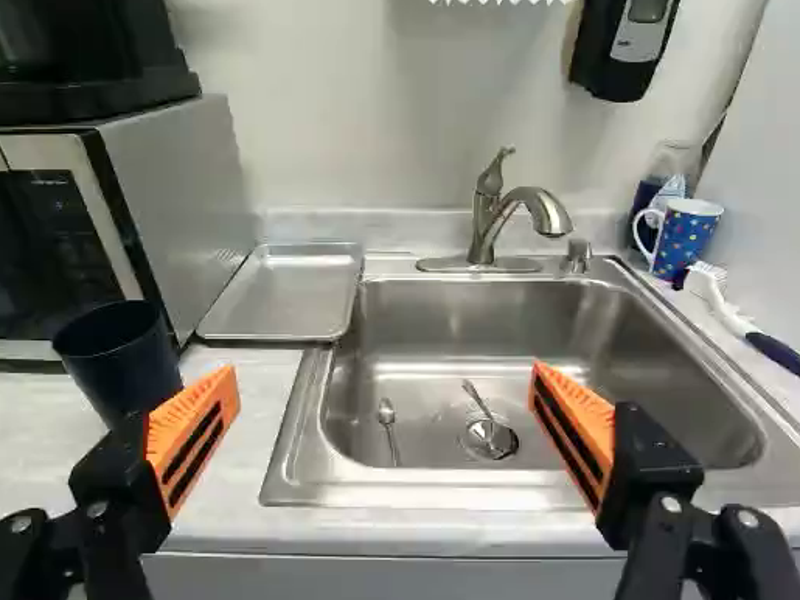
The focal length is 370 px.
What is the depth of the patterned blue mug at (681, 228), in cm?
68.7
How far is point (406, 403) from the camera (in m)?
0.74
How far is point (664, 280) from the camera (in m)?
0.73
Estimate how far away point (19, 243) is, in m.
0.41
